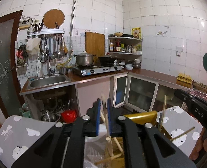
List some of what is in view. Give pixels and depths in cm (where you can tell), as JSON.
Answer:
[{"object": "grey table", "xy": [26, 130]}, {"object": "wooden box", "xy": [114, 163]}, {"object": "pale wooden chopstick", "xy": [104, 102]}, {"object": "single stick", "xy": [163, 110]}, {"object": "sink", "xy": [49, 81], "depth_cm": 86.8}, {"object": "gold holder", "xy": [140, 115], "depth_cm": 17.9}]

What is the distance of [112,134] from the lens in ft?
0.214

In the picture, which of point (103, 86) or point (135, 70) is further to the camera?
point (135, 70)

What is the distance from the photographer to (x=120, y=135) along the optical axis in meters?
0.066

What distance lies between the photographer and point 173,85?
0.856 m

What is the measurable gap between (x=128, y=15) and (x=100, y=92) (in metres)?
1.996

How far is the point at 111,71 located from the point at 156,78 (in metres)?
0.675

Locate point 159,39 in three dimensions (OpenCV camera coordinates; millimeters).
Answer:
(1104, -870, 1286)

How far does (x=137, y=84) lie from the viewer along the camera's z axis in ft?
4.411

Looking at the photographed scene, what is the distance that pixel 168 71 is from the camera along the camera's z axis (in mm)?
1320

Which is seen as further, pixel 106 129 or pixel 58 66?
pixel 58 66

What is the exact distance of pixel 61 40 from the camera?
3.573 ft

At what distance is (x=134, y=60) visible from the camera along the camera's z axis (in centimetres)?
181.5

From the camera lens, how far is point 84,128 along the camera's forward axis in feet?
0.222

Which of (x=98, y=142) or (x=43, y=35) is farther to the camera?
(x=43, y=35)

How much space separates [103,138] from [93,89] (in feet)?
2.852

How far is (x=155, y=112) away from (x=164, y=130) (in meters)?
0.060

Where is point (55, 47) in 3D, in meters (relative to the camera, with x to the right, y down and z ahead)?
(-0.714, -0.526, 1.069)
